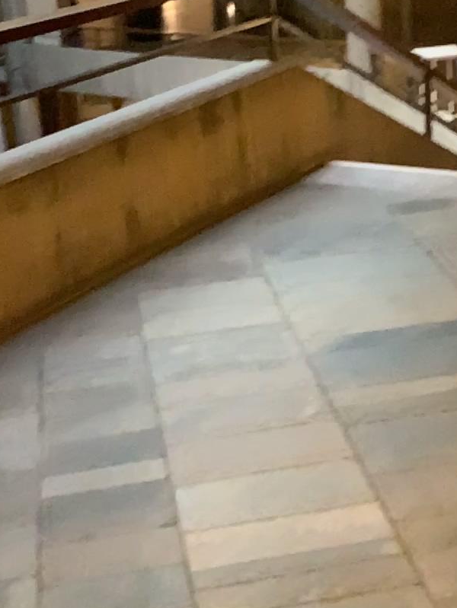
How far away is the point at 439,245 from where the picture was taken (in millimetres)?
4376

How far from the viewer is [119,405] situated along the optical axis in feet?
11.1

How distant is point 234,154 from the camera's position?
4911mm

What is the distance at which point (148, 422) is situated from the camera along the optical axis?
10.7ft

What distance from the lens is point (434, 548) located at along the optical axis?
8.71 feet

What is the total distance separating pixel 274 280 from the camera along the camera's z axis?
417 centimetres

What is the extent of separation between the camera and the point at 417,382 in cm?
337

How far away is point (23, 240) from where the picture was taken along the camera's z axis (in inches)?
157

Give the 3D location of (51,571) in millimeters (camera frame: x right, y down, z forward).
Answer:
(-368, 552, 2692)

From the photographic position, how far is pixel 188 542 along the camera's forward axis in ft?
9.01
